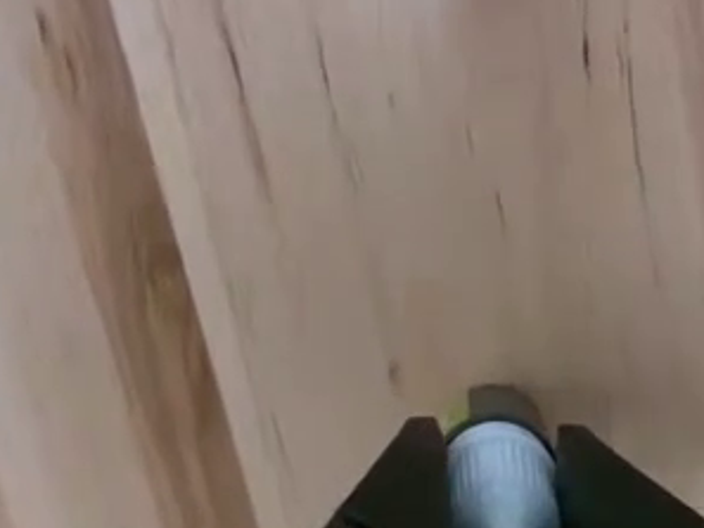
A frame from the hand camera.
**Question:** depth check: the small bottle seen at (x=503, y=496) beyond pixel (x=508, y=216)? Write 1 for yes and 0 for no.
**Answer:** 0

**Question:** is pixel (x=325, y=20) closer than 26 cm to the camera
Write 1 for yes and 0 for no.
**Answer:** 1

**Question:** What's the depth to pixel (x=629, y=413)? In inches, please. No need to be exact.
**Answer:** 5 in

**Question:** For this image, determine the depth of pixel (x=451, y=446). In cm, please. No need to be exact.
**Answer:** 10 cm

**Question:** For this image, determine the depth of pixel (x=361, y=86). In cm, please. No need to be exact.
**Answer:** 13 cm

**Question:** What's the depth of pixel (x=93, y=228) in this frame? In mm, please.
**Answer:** 137 mm

